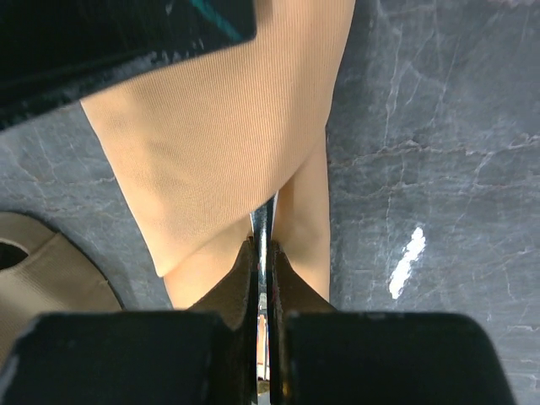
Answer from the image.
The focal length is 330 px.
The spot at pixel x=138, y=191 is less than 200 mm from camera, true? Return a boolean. True
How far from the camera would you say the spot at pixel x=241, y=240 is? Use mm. 150 mm.
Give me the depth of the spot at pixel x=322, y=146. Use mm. 122 mm.
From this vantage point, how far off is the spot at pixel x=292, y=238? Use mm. 143 mm.
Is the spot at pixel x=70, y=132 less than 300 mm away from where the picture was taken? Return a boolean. True
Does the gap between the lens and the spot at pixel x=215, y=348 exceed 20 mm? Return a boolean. True
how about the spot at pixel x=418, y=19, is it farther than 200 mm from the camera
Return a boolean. False
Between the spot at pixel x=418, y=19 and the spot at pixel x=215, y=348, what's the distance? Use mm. 108 mm.
